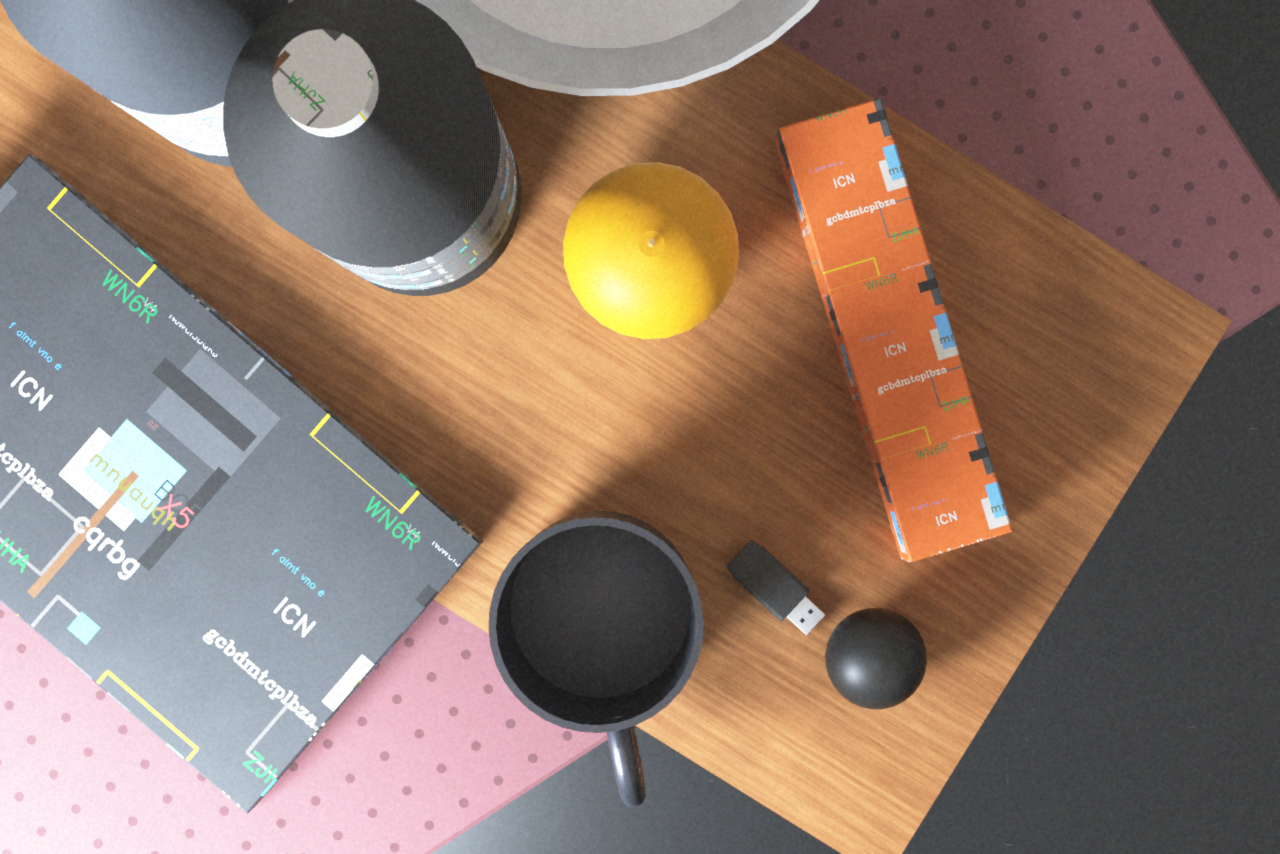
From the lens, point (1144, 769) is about 163.6 centimetres away.
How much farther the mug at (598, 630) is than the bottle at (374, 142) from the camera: 27.4 centimetres.
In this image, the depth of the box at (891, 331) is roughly 96.9 centimetres.
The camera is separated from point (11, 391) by 98.5 centimetres.
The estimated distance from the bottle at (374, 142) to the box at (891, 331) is 31.0 centimetres.
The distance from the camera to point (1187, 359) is 100.7 centimetres.
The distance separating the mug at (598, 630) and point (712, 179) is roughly 20.1 centimetres.
